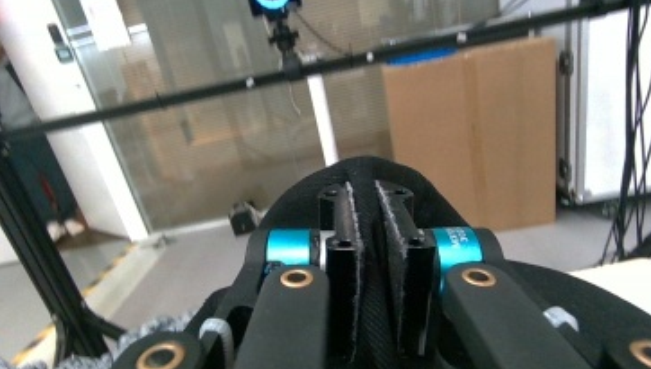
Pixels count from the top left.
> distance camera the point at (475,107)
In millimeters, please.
The depth is 1741 millimeters.
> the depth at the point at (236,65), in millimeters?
The point at (236,65) sits about 2584 millimeters away.
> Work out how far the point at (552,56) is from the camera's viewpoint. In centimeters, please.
That's 169.0 centimeters.
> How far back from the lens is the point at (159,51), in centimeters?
The point at (159,51) sits about 257.0 centimeters away.
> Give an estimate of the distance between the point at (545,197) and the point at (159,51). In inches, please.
Straight line: 96.5 inches.
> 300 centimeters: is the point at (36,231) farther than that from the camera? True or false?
False.
